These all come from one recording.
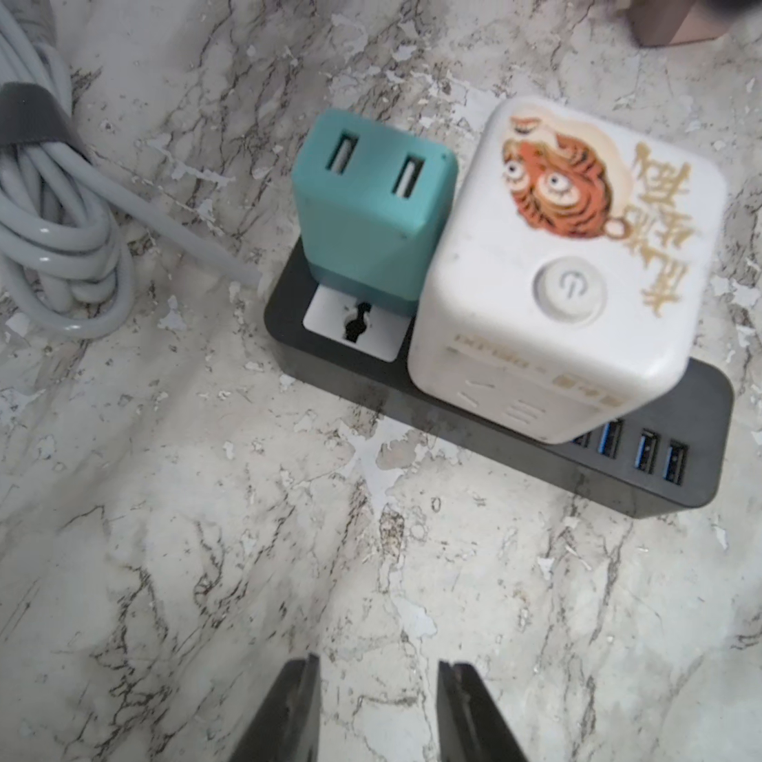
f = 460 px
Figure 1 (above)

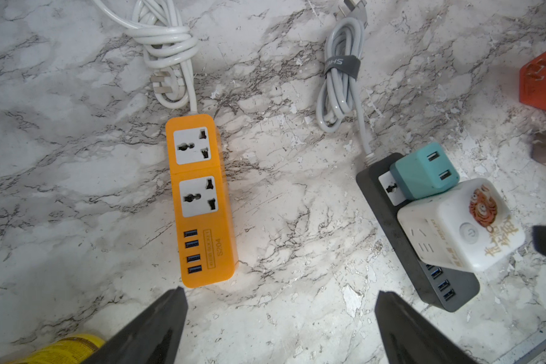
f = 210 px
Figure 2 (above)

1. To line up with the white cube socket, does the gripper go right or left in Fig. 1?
right
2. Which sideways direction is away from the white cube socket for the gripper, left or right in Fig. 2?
left
